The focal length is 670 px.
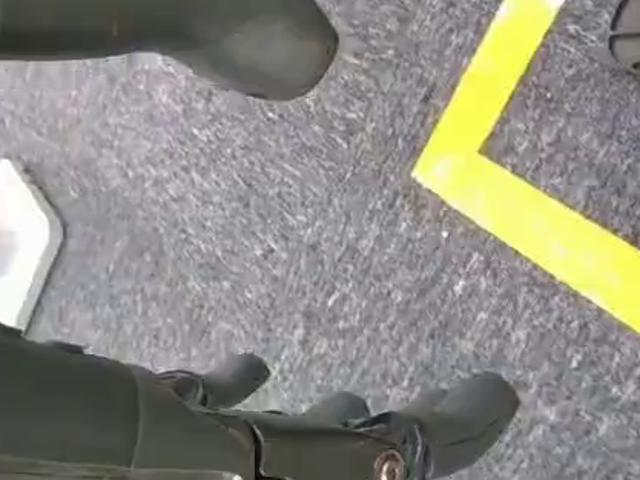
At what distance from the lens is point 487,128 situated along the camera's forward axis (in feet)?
2.189

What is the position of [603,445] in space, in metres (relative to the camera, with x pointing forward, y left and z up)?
(0.566, -0.246, -0.178)

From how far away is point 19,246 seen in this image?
1201 mm

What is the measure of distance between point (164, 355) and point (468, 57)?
1.925ft

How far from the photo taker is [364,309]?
29.32 inches

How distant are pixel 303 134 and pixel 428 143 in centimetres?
18.7

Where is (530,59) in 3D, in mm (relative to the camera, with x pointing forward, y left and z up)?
(644, -207, 178)

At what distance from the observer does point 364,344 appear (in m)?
0.740

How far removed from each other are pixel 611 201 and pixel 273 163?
42.9 cm

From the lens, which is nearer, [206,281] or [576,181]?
[576,181]

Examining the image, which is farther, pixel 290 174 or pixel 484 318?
pixel 290 174

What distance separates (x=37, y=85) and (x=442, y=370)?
1.008 meters

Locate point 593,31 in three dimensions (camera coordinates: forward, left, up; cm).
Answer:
(60.5, -25.3, 19.4)

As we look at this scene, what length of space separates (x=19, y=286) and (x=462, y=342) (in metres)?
0.854

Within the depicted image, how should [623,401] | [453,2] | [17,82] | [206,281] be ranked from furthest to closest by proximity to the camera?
[17,82]
[206,281]
[453,2]
[623,401]

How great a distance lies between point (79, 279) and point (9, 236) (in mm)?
185

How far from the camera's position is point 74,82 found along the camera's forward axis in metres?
1.204

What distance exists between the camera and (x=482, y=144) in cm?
66.9

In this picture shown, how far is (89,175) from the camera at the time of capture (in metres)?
1.138

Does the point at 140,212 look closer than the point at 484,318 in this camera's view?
No

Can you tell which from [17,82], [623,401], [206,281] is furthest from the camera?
[17,82]

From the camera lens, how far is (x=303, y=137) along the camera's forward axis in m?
0.834

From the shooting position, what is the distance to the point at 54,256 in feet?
3.853
